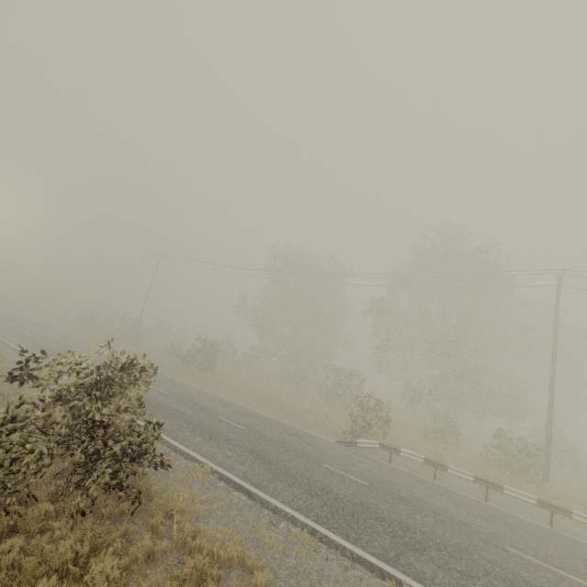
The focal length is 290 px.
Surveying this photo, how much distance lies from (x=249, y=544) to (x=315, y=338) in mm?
31713

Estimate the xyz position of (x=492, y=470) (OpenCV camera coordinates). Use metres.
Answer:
(10.96, 9.75, 16.12)

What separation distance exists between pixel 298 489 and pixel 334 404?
1702cm

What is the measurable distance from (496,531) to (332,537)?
5.88 metres

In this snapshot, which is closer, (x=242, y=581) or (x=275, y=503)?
(x=242, y=581)

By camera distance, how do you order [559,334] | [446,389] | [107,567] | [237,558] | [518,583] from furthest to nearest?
[559,334] → [446,389] → [518,583] → [237,558] → [107,567]

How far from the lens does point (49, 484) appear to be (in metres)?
6.97

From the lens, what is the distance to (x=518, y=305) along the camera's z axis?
26.4 metres

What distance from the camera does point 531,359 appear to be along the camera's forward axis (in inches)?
1337

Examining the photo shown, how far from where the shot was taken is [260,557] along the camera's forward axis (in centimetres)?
643

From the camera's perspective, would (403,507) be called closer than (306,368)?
Yes

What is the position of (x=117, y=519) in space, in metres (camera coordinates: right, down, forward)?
(-4.00, 5.14, 6.68)

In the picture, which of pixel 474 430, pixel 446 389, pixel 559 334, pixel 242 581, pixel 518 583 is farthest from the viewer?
pixel 559 334

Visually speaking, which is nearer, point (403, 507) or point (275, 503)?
point (275, 503)

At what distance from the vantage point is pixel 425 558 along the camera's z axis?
286 inches

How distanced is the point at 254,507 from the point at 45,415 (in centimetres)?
571

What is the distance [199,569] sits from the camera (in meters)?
5.28

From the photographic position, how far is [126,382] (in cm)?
723

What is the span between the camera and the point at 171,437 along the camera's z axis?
11.2m

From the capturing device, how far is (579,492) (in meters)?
15.1

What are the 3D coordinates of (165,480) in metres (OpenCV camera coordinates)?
(-3.75, 5.47, 8.60)
